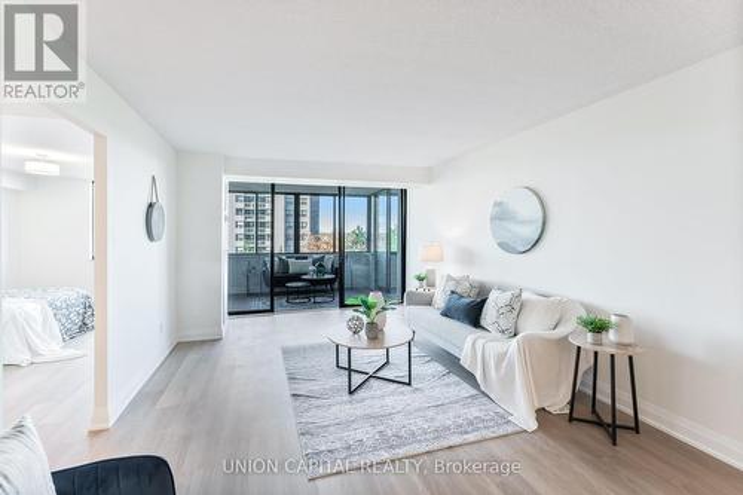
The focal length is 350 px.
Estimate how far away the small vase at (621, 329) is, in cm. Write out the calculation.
Edges: (621, 313), (621, 345)
Real size ≈ 21.1 cm
Size in the image = 345 − 313 = 32 px
Depth = focal length × real size ÷ size in the image = 350 × 21.1 ÷ 32 = 230.8 cm
